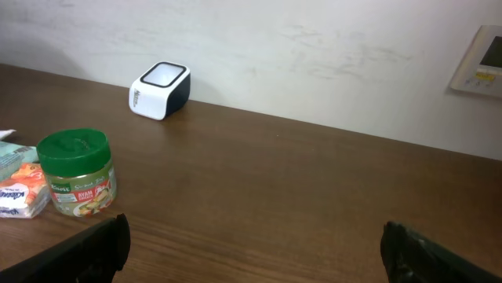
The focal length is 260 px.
> If you measured the jar with a tape, what would you get along its longest side? Tell me briefly.
About 9.9 centimeters, I think.
